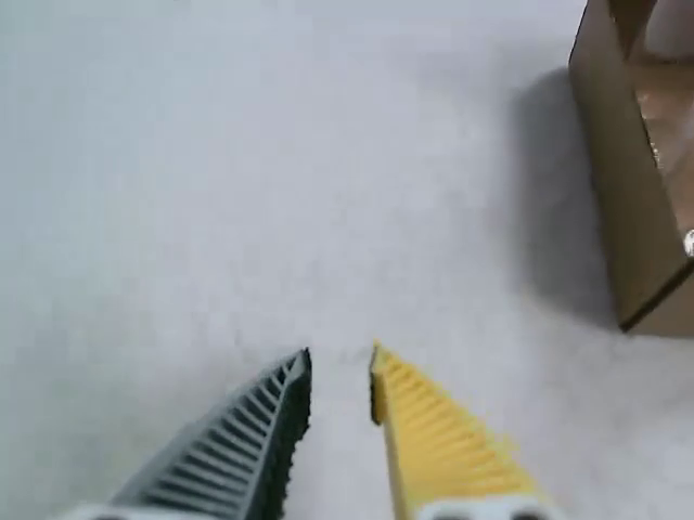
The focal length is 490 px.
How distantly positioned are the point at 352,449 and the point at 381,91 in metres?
0.175

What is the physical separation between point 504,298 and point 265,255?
9.8 centimetres

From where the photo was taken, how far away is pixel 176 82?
269 millimetres

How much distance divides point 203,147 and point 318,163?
6.0cm

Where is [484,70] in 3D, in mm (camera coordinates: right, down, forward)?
(70, -98, 252)

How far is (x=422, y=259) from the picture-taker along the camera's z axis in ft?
0.652

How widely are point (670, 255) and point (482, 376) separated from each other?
0.229 ft

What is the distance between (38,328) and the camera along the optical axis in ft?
0.652

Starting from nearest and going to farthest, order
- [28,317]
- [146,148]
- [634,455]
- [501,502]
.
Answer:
[501,502] → [634,455] → [28,317] → [146,148]

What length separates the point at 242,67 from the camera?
0.889ft

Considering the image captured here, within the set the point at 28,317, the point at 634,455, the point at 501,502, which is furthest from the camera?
the point at 28,317

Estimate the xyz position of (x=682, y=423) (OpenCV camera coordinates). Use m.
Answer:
(0.108, 0.052, 0.158)

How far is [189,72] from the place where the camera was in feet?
0.895

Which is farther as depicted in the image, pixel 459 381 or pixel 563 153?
pixel 563 153

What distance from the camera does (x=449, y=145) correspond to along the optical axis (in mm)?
229

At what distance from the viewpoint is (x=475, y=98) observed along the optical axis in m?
0.243

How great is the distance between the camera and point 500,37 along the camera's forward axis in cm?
26.5

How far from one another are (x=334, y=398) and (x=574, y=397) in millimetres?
81

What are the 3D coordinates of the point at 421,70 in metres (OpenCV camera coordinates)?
(0.038, -0.100, 0.256)

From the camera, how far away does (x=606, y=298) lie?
0.183m

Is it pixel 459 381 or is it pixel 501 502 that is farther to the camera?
pixel 459 381

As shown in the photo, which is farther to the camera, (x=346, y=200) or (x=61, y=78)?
(x=61, y=78)

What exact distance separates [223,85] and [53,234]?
11.5 centimetres
